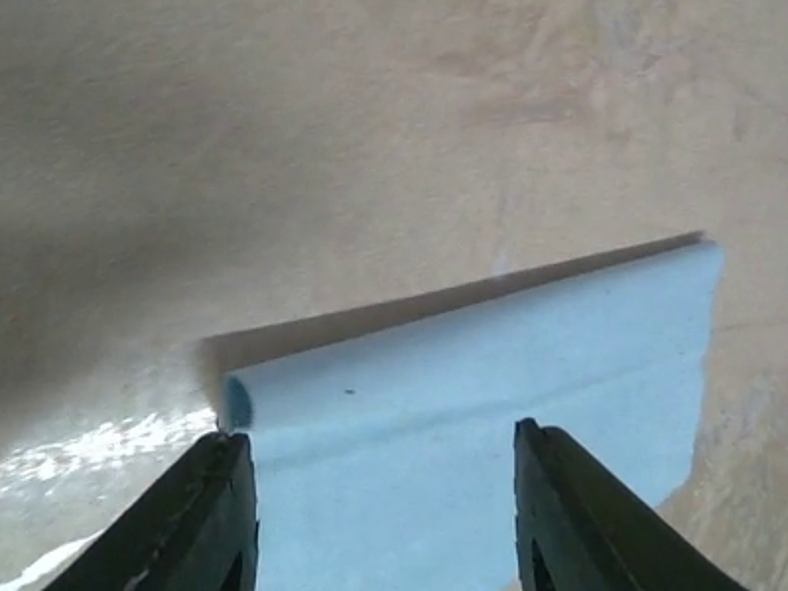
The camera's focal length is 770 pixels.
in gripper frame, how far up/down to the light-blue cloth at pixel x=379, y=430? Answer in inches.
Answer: down 1.2
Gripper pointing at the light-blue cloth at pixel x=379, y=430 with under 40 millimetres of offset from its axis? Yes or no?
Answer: Yes.
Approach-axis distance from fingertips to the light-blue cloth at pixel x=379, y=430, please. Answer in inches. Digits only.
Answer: 1.6
